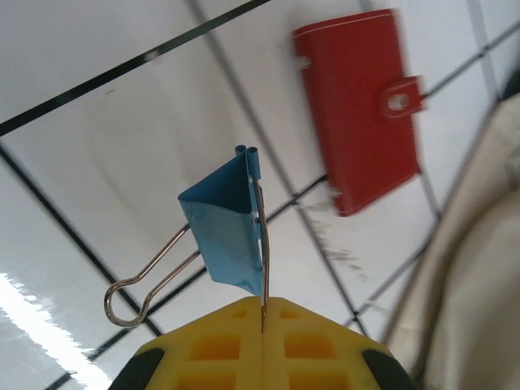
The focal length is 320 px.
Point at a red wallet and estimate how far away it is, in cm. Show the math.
Pixel: (361, 106)
Opposite edges: (344, 17), (389, 192)
Size in the image = √((389 − 344)² + (192 − 17)²) = 181 px
Physical size ≈ 10.3 cm
Depth = focal length × physical size ÷ size in the image = 320 × 10.3 ÷ 181 = 18.2 cm
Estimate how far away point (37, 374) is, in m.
0.138
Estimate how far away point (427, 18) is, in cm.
21.3
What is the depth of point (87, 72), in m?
0.131
